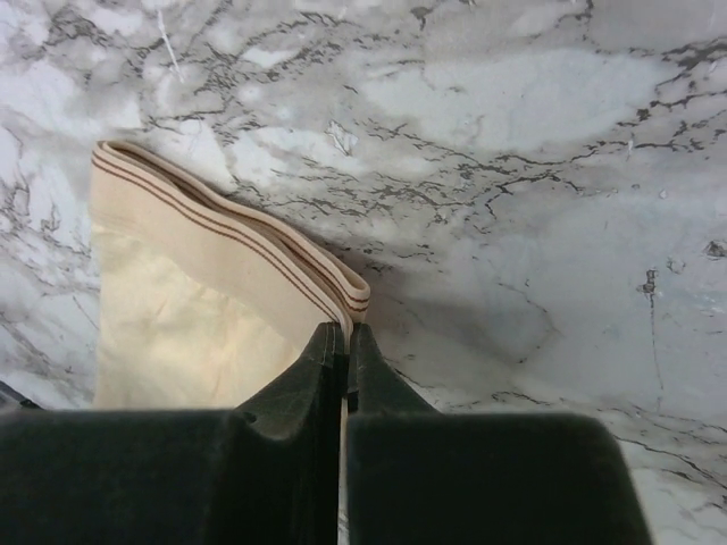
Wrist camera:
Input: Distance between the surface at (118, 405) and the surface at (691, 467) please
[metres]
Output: 0.293 m
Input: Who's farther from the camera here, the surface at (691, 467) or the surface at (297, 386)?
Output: the surface at (691, 467)
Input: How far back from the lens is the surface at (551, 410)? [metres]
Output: 0.146 m
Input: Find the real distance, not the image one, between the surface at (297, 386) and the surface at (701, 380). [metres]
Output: 0.110 m
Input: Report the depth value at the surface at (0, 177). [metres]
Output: 0.270 m
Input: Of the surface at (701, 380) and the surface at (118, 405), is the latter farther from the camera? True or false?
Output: true
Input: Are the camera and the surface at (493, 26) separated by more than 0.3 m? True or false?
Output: false
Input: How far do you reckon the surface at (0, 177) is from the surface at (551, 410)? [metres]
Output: 0.328 m
